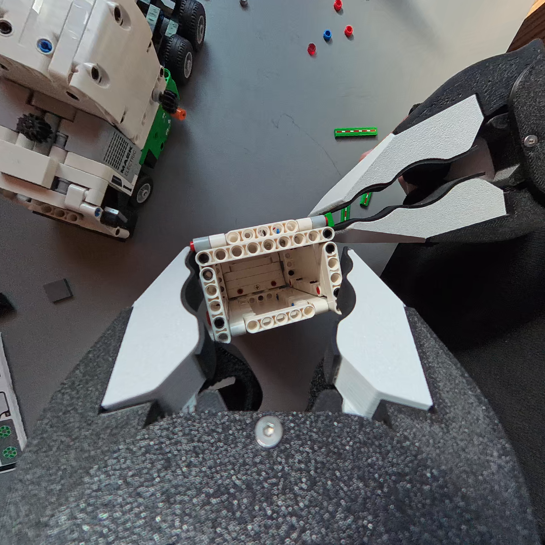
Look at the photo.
The range from the camera to the spot at (433,129) is 122mm.
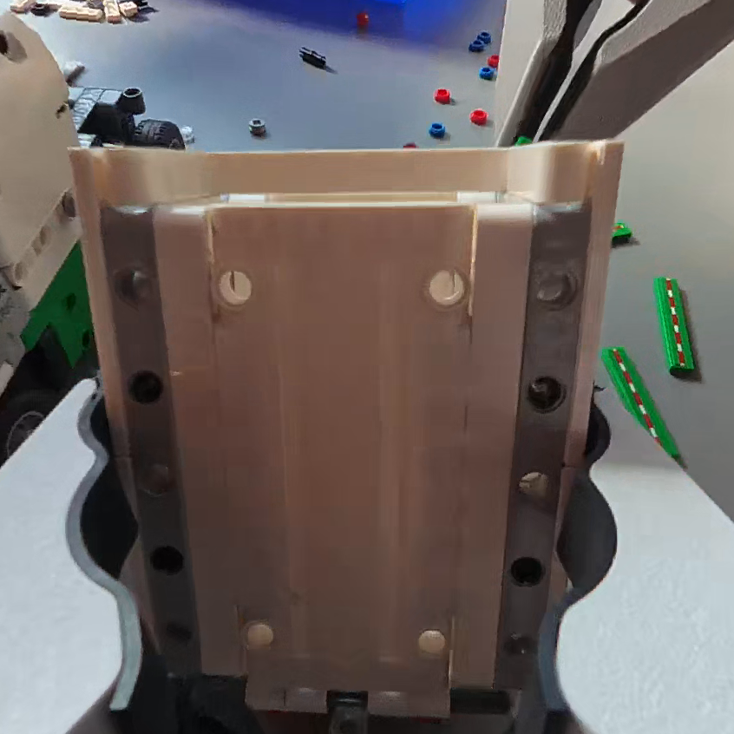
The range from the camera to the spot at (350,730) is 136mm.
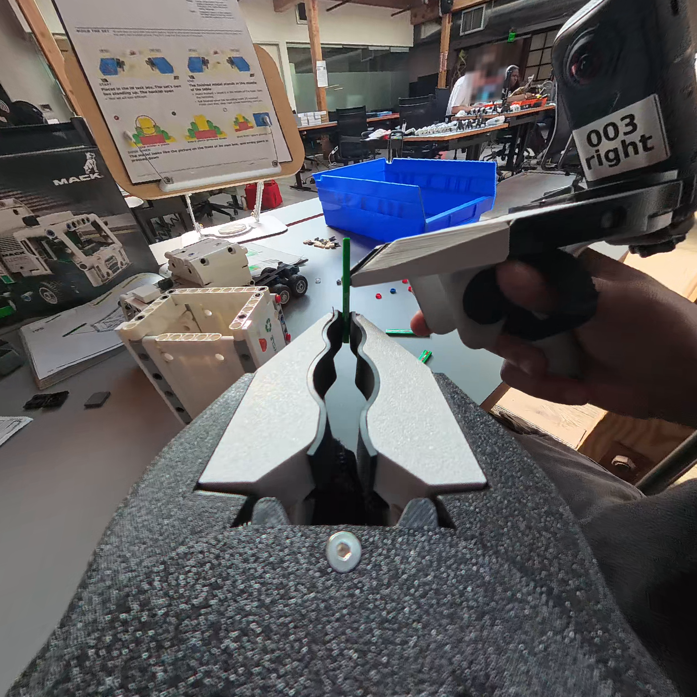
The range from the camera to the spot at (636,308) is 135mm.
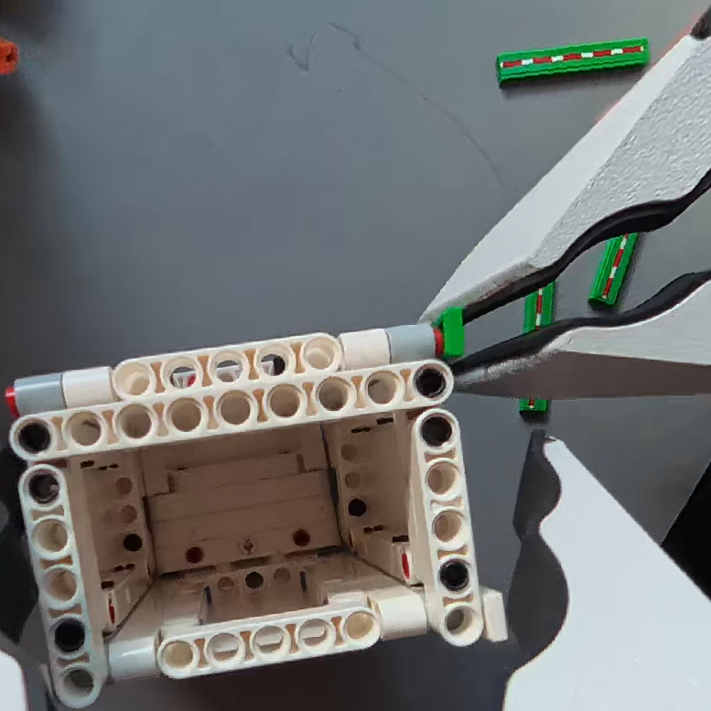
The range from the camera to the spot at (206,529) is 158mm.
